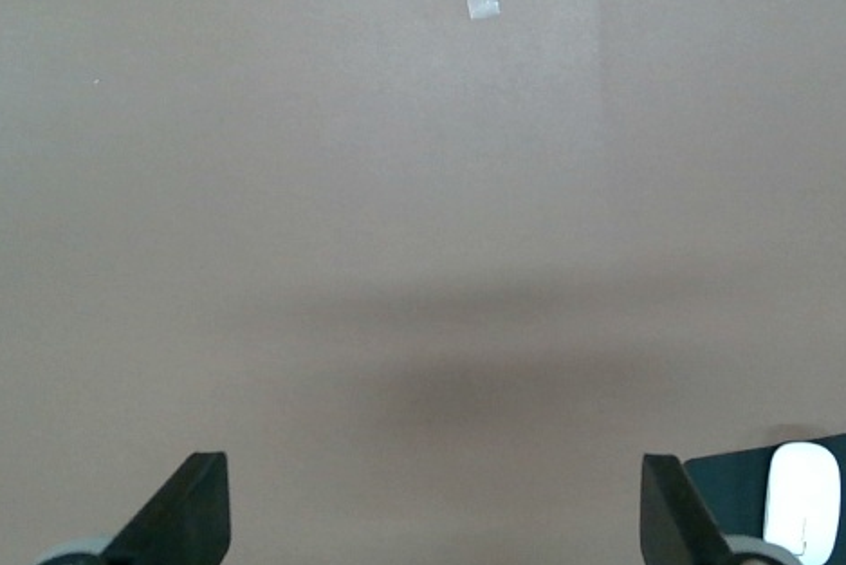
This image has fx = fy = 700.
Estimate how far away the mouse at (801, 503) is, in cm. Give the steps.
Physical span ≈ 5.9 cm
Edges: (765, 500), (839, 507)
Span in the image = √((839 − 765)² + (507 − 500)²) = 74 px
Distance = focal length × physical span ÷ span in the image = 700 × 5.9 ÷ 74 = 55.8 cm
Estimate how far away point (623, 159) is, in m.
0.559
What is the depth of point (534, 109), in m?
0.557
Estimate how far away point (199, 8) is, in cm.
55.8
